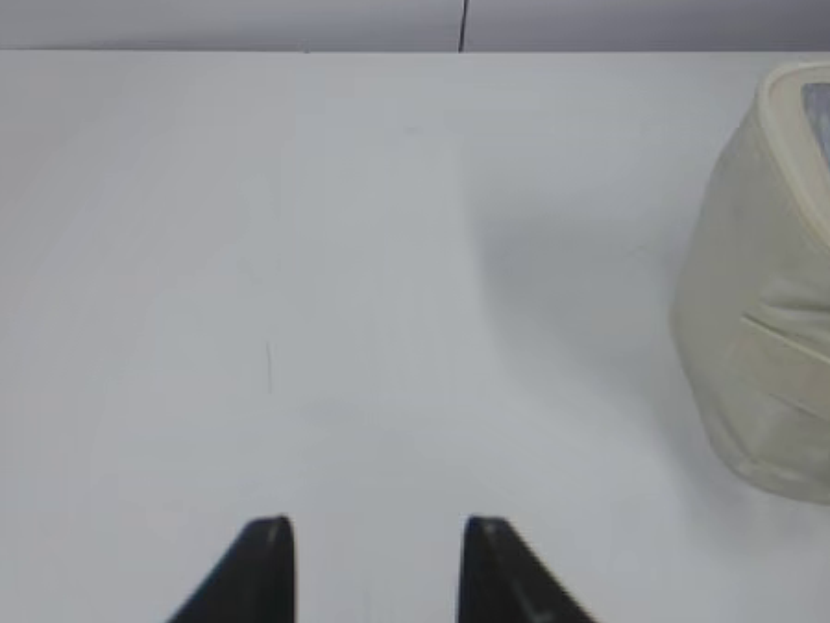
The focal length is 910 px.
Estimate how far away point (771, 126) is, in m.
0.383
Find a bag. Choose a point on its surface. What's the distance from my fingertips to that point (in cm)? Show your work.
Where the fingertips would meet: at (375, 602), depth: about 12.0 cm
Bag: at (801, 366), depth: about 36.5 cm
Ahead = object depth - fingertip depth = 36.5 - 12.0 = 24.5 cm
Right of the fingertips: about 17.5 cm
Down from the fingertips: about -2.2 cm
Distance = sqrt(ahead^2 + right^2 + down^2) = sqrt(24.5^2 + 17.5^2 + (-2.2)^2) = 30.2 cm
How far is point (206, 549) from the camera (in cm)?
39.5
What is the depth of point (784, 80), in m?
0.408
